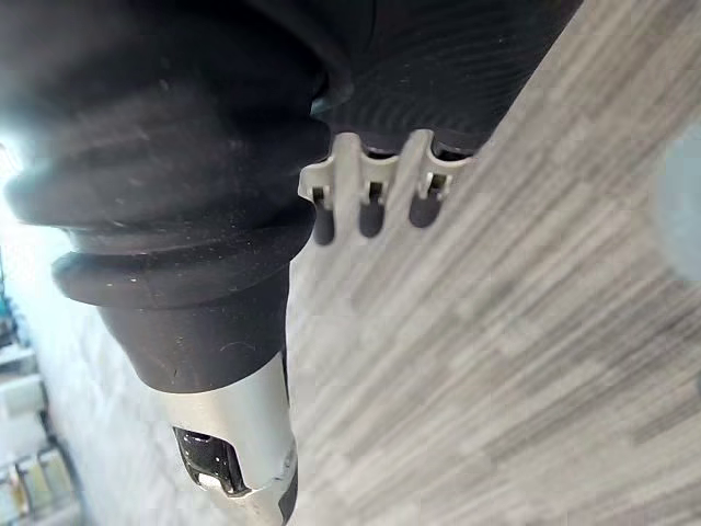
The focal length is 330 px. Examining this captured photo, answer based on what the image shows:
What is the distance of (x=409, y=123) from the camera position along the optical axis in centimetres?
10.4

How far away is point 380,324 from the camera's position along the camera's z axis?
2.538 ft

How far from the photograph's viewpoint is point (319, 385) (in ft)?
3.07

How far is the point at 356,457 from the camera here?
884mm

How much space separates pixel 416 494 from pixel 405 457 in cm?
8.8

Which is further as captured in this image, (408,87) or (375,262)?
(375,262)

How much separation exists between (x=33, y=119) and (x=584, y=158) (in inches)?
24.02

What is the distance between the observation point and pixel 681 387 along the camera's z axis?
0.45 meters

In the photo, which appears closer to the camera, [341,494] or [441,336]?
[441,336]

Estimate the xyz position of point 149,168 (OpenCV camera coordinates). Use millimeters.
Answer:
(-25, -14, 43)

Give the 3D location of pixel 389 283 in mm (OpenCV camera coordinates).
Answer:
(106, 14, 739)

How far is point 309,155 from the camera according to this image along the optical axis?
0.06 metres

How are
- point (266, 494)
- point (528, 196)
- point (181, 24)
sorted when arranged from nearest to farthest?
point (181, 24)
point (266, 494)
point (528, 196)

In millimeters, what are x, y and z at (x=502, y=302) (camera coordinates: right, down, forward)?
(284, 46, 591)

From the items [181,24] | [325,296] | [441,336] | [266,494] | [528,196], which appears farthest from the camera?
[325,296]

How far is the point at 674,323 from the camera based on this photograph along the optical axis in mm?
447

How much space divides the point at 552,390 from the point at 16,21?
68.8 centimetres

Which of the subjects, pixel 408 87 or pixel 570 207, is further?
pixel 570 207

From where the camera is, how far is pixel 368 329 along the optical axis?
0.80m

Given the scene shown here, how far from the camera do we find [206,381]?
2.26 inches

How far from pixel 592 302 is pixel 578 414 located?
0.19 m

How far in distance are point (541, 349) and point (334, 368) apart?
500 mm

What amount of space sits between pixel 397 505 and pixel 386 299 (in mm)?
519
